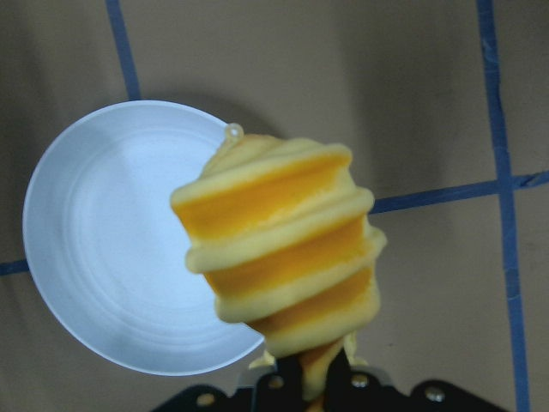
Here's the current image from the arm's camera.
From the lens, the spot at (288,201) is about 0.109 m away.
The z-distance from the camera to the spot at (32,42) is 0.284 m.
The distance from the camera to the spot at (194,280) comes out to 0.306 m.
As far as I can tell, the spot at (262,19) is 0.268 m from the camera.
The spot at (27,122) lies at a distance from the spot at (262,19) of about 0.191 m.
